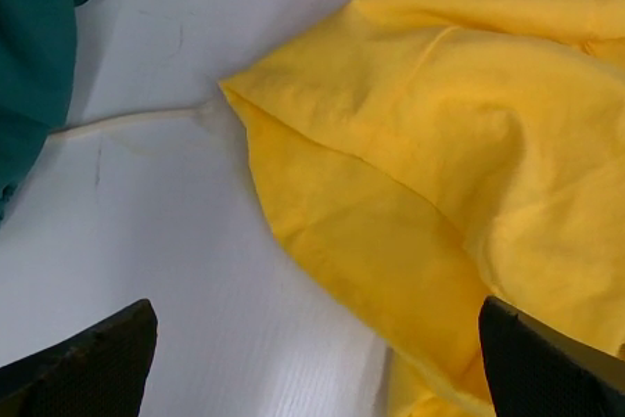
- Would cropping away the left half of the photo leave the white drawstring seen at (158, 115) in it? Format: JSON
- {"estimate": "no"}
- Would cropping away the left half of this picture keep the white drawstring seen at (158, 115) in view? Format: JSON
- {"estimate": "no"}
